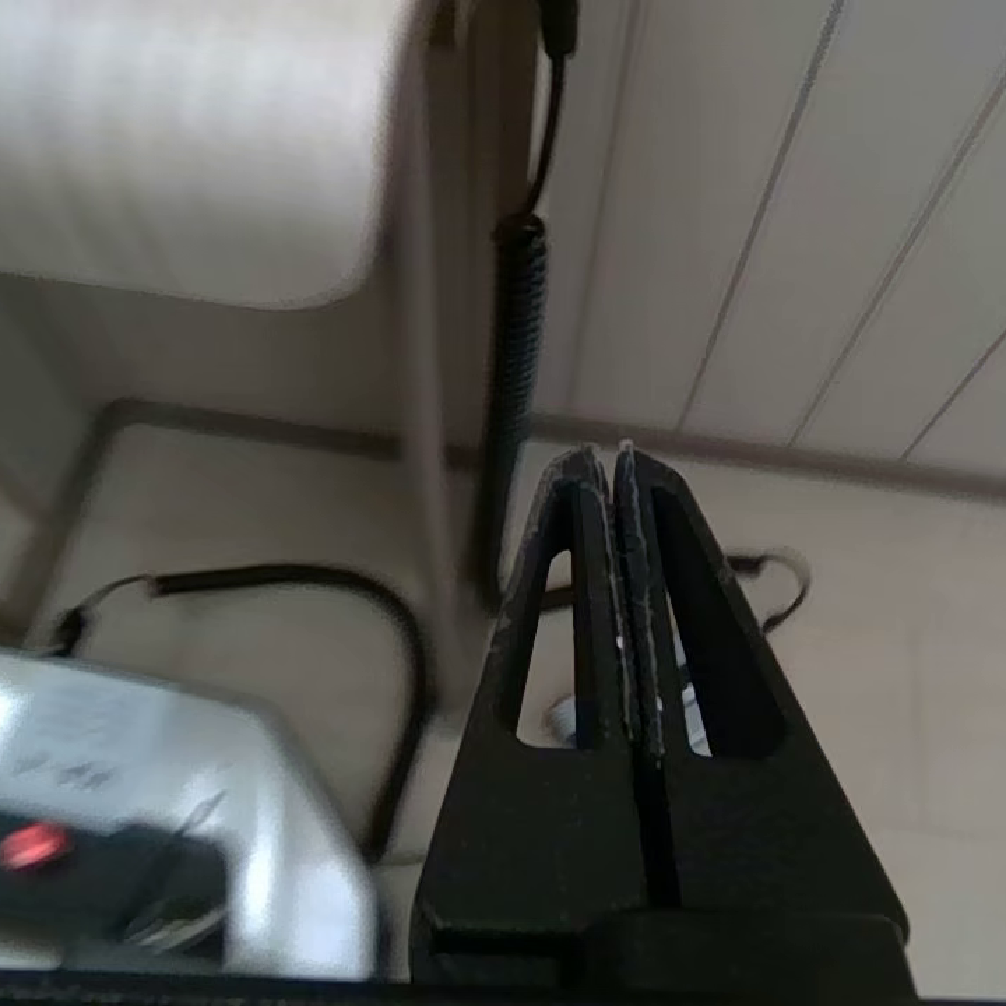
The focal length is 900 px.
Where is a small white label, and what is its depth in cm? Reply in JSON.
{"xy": [76, 752], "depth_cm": 66.0}
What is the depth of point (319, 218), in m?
0.22
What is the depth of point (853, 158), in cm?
58.9
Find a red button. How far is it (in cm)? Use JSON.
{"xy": [39, 843], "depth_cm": 61.5}
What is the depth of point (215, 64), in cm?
19.7
